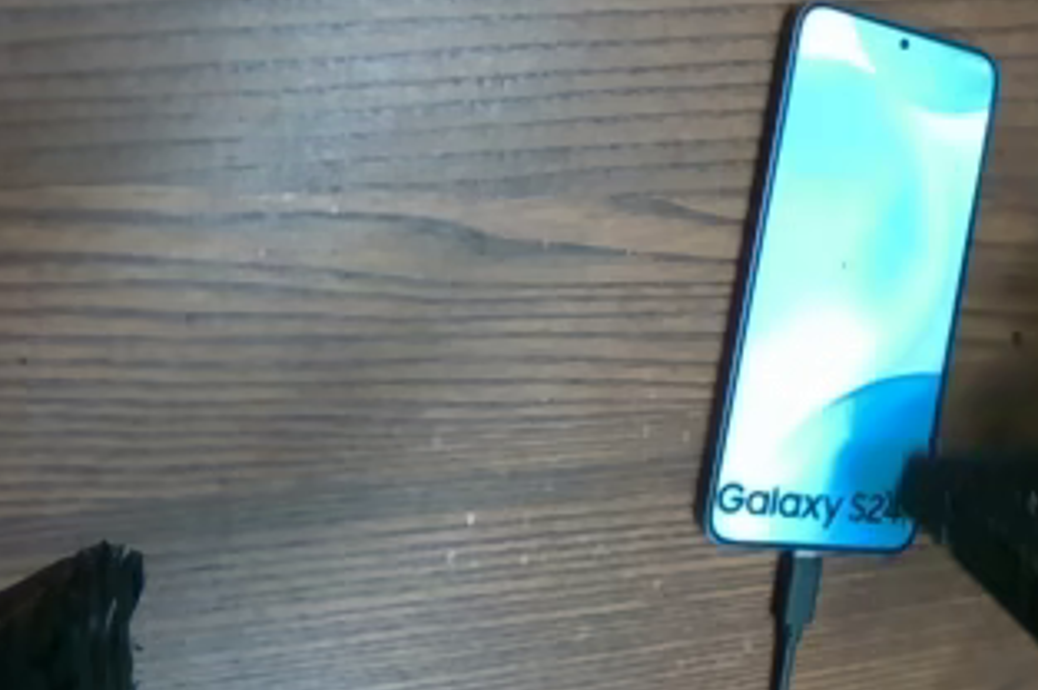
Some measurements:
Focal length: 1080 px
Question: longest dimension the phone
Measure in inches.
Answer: 6.1

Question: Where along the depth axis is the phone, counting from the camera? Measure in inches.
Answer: 12.5

